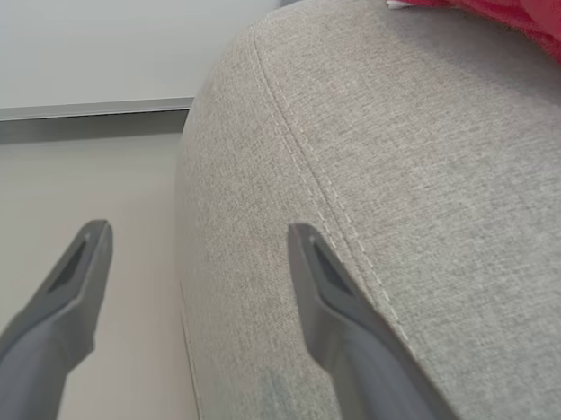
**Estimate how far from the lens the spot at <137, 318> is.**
About 46.6 centimetres

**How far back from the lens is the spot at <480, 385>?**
About 13.6 centimetres

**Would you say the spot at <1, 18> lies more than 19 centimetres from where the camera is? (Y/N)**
Y

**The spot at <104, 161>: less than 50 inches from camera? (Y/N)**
Y

